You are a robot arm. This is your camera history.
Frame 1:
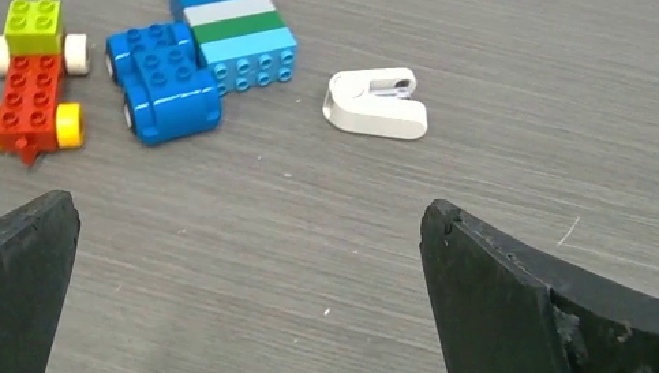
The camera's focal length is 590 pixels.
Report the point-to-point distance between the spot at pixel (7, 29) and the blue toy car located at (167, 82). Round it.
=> Close to 11 centimeters.
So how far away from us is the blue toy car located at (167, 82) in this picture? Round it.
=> 35 centimeters or so.
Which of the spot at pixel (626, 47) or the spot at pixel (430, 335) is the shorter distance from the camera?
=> The spot at pixel (430, 335).
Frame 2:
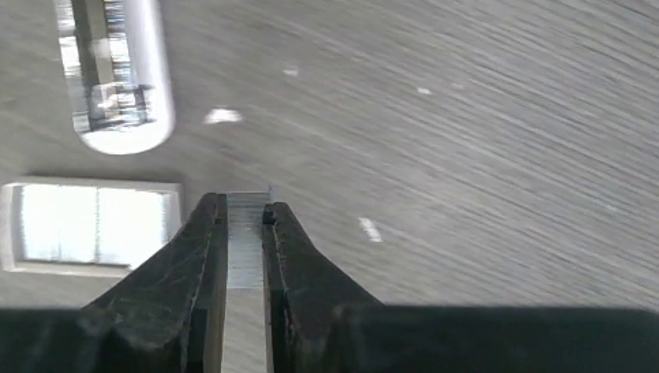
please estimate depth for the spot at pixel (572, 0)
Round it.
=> Estimated at 20 centimeters.
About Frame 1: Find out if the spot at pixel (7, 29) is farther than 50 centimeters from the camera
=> No
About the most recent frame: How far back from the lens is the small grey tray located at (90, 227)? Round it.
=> About 19 centimeters from the camera.
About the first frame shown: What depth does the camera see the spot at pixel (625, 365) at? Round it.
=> It's roughly 7 centimeters from the lens.
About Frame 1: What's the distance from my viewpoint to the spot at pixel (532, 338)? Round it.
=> The depth is 10 centimeters.
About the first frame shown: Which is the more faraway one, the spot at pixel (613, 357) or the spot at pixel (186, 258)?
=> It's the spot at pixel (186, 258).
